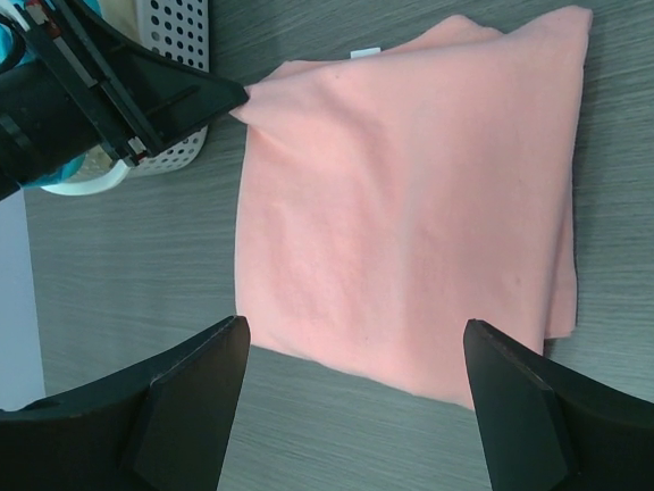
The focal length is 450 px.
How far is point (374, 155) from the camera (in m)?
0.29
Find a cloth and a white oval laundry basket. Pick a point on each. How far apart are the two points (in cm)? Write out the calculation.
Cloth: at (407, 190), depth: about 27.7 cm
White oval laundry basket: at (172, 25), depth: about 35.3 cm
Difference across the image: about 23.3 cm
Depth difference = 35.3 - 27.7 = 7.6 cm
Total distance = sqrt(difference across the image^2 + depth difference^2) = sqrt(23.3^2 + 7.6^2) = 24.5 cm
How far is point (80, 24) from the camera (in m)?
0.25
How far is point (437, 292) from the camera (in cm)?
27.0
